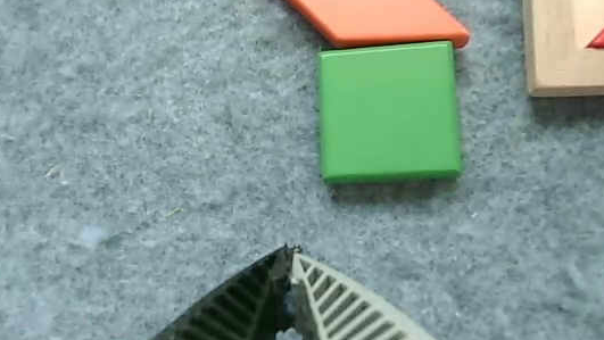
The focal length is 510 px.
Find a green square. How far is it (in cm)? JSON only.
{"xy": [389, 107], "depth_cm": 13.0}
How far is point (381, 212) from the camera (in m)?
0.137
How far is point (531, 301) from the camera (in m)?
0.128
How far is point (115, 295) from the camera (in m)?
0.146
